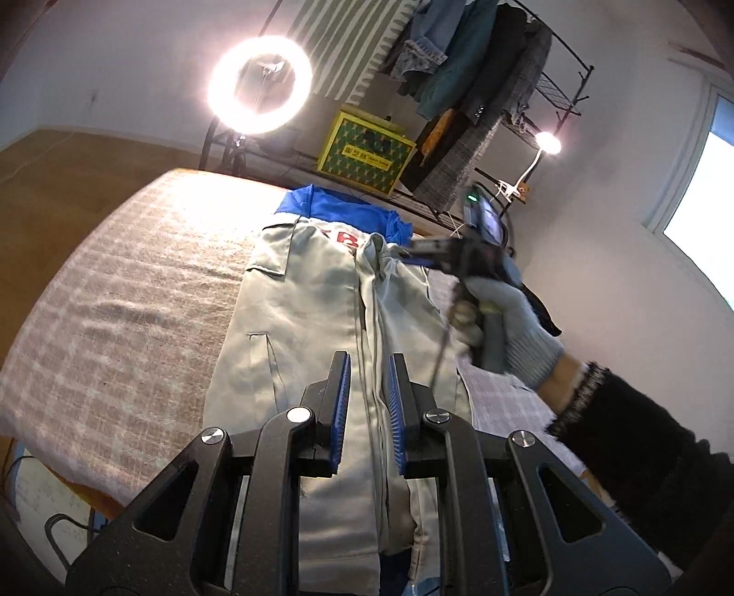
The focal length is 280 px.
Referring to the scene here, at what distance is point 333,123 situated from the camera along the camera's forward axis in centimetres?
97.6

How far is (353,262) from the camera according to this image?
40.6 cm

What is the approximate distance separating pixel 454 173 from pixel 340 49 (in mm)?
678

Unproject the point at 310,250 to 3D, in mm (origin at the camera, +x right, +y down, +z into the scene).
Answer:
(-82, -59, 401)

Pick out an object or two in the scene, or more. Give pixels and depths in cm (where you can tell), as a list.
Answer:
- lit ring light [258, 85]
- rack [584, 80]
- checked bench [114, 321]
- grey jacket [312, 298]: 35.3 cm

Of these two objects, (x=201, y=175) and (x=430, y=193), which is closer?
(x=201, y=175)

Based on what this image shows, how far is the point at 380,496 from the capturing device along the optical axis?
19.0cm

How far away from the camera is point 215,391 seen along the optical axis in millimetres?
214

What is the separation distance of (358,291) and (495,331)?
7.59 inches

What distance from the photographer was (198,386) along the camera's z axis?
0.741ft

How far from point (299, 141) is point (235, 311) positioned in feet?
3.327

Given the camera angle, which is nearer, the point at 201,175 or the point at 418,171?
the point at 201,175

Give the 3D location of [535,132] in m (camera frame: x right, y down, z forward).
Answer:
(0.745, -0.706, 0.951)

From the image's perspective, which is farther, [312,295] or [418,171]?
[418,171]

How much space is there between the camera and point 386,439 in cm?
23.9

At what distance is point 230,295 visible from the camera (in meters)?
0.326

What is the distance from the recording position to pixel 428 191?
3.693 ft

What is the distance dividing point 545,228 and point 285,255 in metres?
1.727
